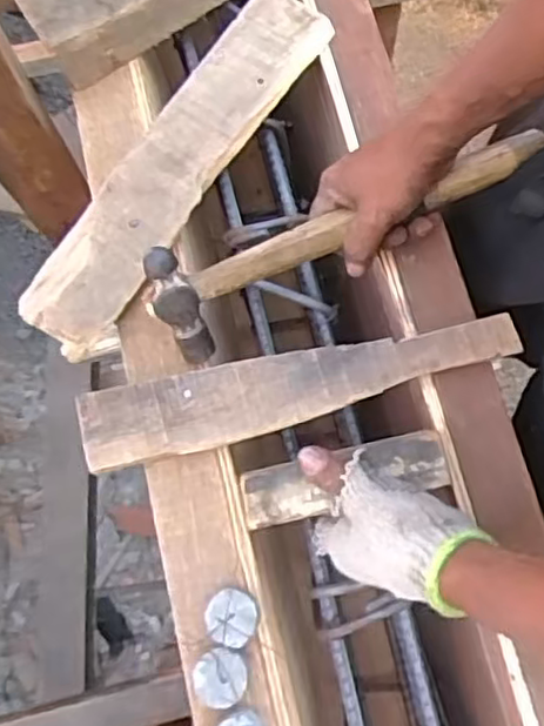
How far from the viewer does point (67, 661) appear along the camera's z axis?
1.883 meters

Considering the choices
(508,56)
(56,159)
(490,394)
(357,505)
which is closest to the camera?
(508,56)

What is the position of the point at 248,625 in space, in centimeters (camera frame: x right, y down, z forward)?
(-1.4, 17.7, 56.1)

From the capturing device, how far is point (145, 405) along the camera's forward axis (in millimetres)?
587

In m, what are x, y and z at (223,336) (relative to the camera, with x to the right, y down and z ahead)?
(-0.059, -0.037, 0.951)

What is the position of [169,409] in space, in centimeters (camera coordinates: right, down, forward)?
(-7.6, 3.2, 58.6)

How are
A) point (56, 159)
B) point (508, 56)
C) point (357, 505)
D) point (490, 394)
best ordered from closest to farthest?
point (508, 56) < point (357, 505) < point (490, 394) < point (56, 159)

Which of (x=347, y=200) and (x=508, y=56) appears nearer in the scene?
(x=508, y=56)

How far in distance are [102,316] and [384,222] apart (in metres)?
0.230

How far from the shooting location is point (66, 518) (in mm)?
1899

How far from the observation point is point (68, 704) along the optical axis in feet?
2.979

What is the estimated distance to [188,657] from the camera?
0.571 meters

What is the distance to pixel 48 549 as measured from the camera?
6.246 feet

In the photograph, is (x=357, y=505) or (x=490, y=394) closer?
(x=357, y=505)

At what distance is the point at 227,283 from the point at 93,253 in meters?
0.116

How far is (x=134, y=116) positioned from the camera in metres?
0.648

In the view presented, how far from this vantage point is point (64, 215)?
862mm

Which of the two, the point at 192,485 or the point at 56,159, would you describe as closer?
the point at 192,485

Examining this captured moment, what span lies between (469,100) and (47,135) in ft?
1.311

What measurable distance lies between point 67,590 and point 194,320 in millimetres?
1520

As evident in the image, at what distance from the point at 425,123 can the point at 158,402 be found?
286mm

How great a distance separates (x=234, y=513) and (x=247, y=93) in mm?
341

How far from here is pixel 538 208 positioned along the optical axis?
1.732 feet
